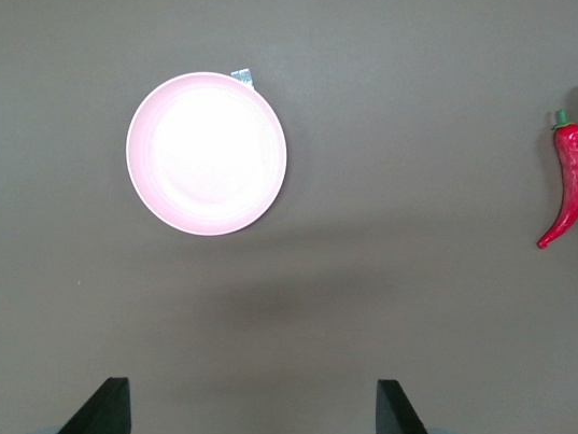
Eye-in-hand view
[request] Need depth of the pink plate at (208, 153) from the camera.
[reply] About 52.1 centimeters.
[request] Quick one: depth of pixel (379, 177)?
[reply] About 54.2 centimeters.
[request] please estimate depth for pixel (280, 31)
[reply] About 50.5 centimeters.
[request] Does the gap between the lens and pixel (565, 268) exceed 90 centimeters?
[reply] No.
